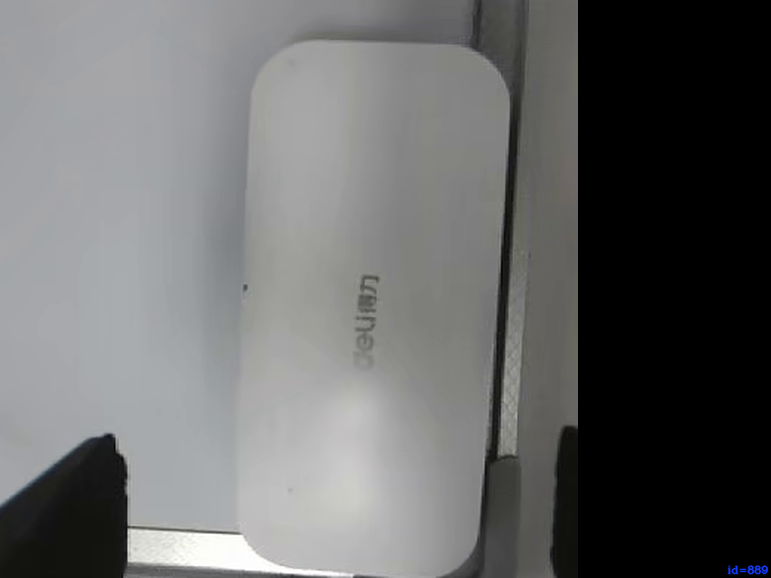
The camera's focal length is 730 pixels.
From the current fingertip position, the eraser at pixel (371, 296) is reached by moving 0.9 cm right, 0.9 cm up and 5.8 cm forward.
